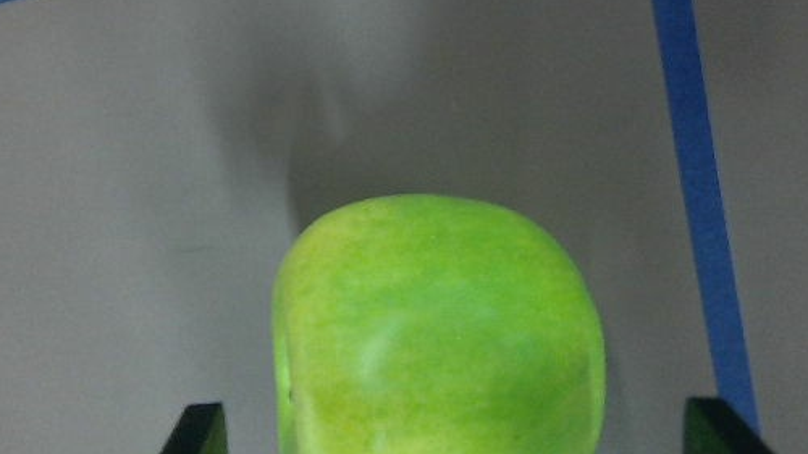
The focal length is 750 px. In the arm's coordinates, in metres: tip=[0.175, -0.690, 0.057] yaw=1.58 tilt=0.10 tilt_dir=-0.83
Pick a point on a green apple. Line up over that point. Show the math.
Green apple: pixel (440, 338)
Spot straight below the gripper: (450, 417)
Error right in the picture ≈ -0.002 m
Error up in the picture ≈ 0.018 m
Picture right, in the arm's axes = (cos(yaw), sin(yaw)) = (cos(1.58), sin(1.58)) = (-0.009, 1.000)
Picture up, in the arm's axes = (-sin(yaw), cos(yaw)) = (-1.000, -0.009)
Move = error right × picture right + error up × picture up = -0.002 × (-0.009, 1.000) + 0.018 × (-1.000, -0.009) = (-0.018, -0.002) m
New position = tip + move = (0.175, -0.690) + (-0.018, -0.002) = (0.157, -0.692) m
Distance to move = √((-0.018)² + (-0.002)²) = 0.018 m
Lined up already (within 0.02 m)? 0.018 < 0.02, so yes
